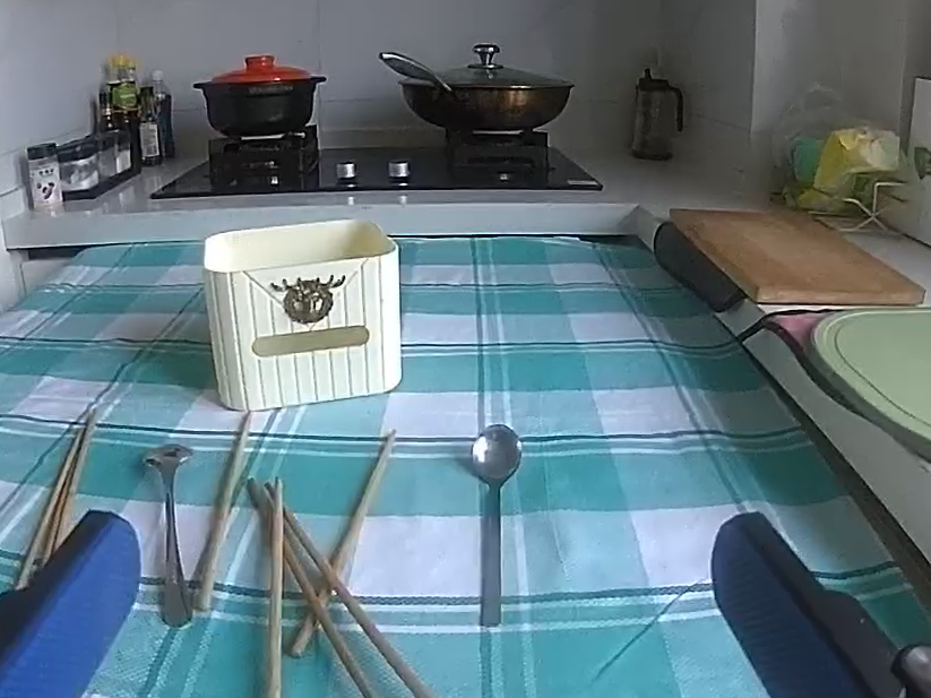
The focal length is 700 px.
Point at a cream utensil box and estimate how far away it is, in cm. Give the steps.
Position in the image: (300, 300)
Endpoints: (209, 323), (399, 304)
Apparent size = √((399 - 209)² + (323 - 304)²) = 191 px
Real size ≈ 15.8 cm
Distance = focal length · real size / apparent size = 700 · 15.8 / 191 = 57.9 cm
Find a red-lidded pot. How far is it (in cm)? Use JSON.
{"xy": [263, 96], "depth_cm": 119.8}
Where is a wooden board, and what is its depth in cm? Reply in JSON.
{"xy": [777, 255], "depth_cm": 71.2}
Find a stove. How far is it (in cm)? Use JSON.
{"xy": [281, 162], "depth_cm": 125.1}
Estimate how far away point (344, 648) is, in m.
0.327
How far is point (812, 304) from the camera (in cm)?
59.9
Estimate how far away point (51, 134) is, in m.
1.172
